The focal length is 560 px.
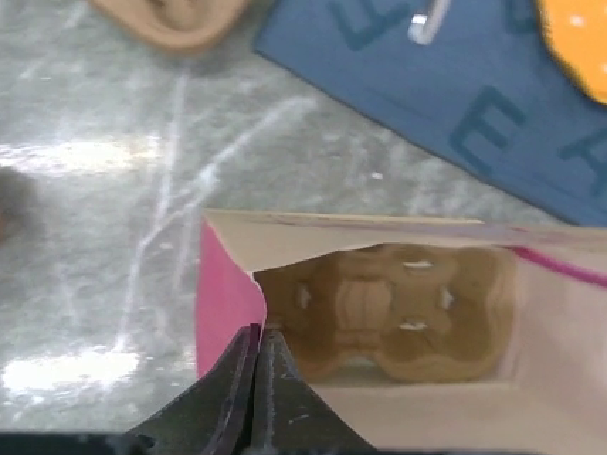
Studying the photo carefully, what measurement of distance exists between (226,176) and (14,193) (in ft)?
0.462

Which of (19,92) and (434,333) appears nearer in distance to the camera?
(19,92)

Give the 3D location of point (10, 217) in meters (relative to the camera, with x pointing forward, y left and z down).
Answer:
(0.363, 0.195, -0.007)

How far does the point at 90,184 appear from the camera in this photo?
373 millimetres

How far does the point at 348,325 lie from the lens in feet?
1.255

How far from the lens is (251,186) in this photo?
39.4 centimetres

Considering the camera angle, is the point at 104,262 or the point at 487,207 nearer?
the point at 104,262

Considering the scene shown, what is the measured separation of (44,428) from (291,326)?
7.41 inches

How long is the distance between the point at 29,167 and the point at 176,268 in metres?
0.117

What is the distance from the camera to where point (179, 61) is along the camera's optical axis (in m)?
0.383

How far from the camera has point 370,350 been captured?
0.388 m

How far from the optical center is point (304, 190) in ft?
1.317

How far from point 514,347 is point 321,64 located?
243 mm

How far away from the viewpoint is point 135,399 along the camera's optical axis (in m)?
0.382

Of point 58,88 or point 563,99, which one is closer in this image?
point 58,88

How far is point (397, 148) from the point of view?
41.4 cm

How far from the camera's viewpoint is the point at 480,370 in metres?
0.395

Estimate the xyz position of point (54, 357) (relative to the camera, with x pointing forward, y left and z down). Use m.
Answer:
(0.371, 0.172, 0.090)

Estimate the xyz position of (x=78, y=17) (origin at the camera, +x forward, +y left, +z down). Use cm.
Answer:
(36.9, 14.7, -13.7)

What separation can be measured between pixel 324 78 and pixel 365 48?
36 mm
